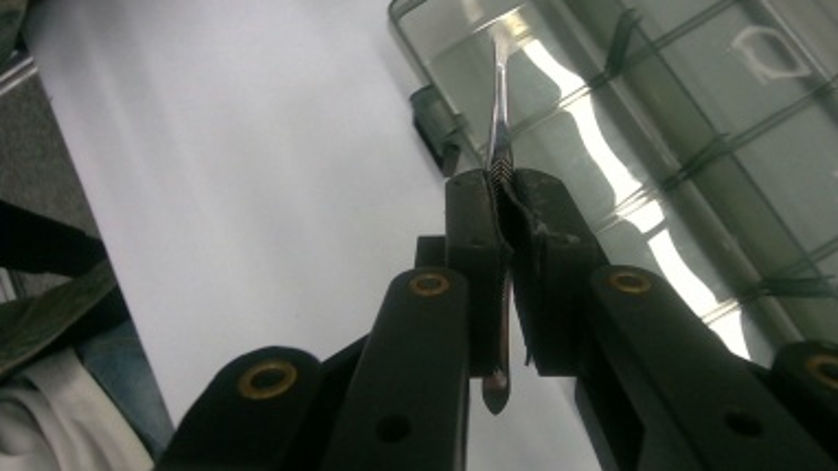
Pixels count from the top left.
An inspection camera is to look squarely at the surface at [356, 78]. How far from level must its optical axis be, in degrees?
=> ~90 degrees
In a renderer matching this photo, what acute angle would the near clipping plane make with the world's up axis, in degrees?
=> ~74 degrees
